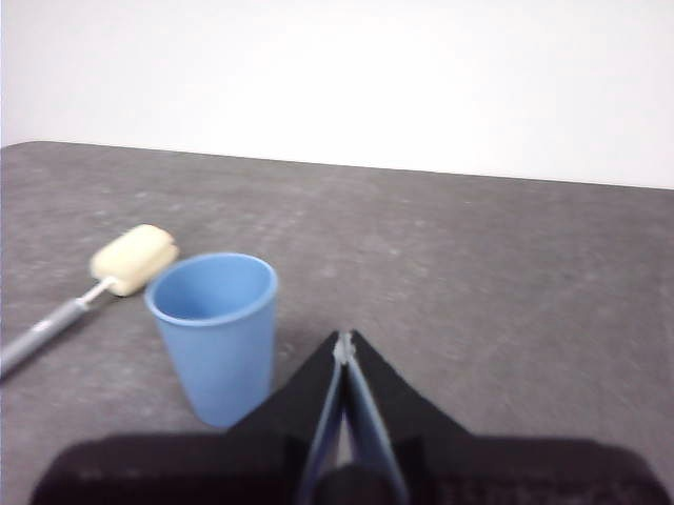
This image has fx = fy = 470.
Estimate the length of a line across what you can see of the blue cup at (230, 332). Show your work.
True size ≈ 7.0 cm
Endpoints: (172, 358), (273, 313)
Size in the image = √((273 − 172)² + (358 − 313)²) = 111 px
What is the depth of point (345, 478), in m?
0.08
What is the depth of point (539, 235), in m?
0.58
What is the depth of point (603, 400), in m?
0.35
